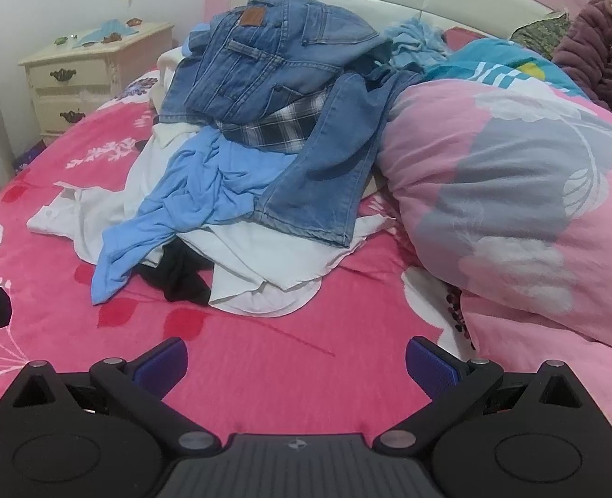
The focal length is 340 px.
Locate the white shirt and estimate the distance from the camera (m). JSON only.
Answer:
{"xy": [264, 269], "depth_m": 0.396}

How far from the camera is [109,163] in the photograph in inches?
20.61

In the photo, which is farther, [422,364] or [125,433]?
[422,364]

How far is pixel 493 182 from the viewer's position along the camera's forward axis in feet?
0.91

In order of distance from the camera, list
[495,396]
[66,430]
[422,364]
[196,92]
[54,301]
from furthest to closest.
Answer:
[196,92], [54,301], [422,364], [495,396], [66,430]

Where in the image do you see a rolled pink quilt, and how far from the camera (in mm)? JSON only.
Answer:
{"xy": [532, 200], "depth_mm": 244}

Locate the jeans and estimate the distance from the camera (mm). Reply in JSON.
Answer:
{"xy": [273, 65], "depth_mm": 447}

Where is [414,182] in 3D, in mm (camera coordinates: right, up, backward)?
(131, 80, -391)

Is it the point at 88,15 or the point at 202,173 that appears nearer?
the point at 202,173

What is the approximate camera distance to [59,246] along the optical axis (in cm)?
40.0

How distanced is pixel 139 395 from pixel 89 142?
67.9 cm

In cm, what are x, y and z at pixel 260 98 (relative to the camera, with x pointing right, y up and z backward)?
(-6.4, 21.3, -44.9)

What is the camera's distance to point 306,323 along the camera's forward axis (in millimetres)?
373

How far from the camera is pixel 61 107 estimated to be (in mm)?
1014

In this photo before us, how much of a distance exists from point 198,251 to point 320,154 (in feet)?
0.69

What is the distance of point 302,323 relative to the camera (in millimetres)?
371

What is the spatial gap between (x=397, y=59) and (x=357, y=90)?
19.53 inches

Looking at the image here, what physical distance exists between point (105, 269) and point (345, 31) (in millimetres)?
490

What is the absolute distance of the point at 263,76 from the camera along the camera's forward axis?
448 mm

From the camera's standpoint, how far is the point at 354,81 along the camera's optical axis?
46.2 centimetres

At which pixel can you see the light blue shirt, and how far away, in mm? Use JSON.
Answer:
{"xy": [190, 190], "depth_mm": 413}
